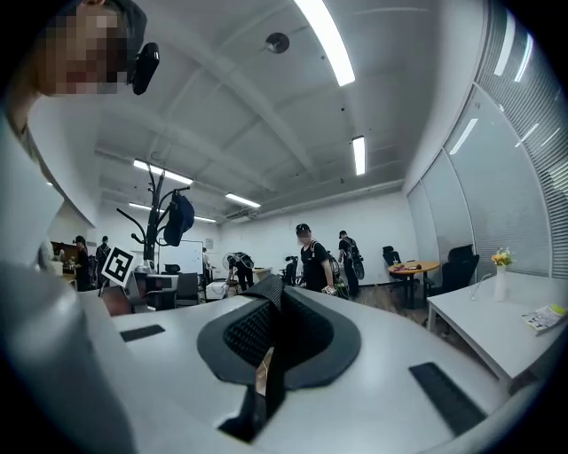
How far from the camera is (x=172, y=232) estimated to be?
570mm

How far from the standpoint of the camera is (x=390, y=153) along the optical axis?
286.7 centimetres

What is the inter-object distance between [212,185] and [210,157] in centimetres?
129.7

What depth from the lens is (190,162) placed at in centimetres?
284.0

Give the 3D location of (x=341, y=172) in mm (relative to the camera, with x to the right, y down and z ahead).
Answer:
(1850, -1693, 4057)

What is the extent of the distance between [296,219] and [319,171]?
5.887 feet

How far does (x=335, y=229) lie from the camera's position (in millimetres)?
4052

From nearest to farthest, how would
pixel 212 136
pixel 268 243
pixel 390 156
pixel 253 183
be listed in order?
pixel 212 136
pixel 390 156
pixel 253 183
pixel 268 243

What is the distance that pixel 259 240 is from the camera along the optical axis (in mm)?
5307

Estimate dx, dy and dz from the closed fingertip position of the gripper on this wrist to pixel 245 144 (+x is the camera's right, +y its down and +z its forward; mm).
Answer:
(-909, -1910, 2674)

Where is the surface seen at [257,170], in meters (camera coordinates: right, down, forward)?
(-0.792, -1.563, 3.734)

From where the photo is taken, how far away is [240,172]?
11.362 ft

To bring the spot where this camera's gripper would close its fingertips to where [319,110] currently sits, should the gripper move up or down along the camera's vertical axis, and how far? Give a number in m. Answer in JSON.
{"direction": "up", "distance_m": 2.261}

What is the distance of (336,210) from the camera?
13.495 ft

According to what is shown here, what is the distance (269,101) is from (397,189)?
13.186ft

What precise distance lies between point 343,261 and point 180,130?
4743 mm

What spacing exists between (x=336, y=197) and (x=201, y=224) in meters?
5.61

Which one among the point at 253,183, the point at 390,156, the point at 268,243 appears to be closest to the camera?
the point at 390,156

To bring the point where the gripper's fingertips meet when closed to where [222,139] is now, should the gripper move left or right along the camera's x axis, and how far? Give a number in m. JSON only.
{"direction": "left", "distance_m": 1.376}

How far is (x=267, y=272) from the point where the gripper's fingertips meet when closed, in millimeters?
5108

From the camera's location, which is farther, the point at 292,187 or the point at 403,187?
the point at 292,187

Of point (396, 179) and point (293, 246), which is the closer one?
point (396, 179)

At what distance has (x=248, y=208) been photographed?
17.228ft

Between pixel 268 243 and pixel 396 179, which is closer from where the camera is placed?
pixel 396 179

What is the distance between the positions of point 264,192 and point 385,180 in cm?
397.0

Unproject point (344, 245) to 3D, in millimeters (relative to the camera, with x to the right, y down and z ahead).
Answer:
(1538, 546, 3253)

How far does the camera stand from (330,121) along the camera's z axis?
2327mm
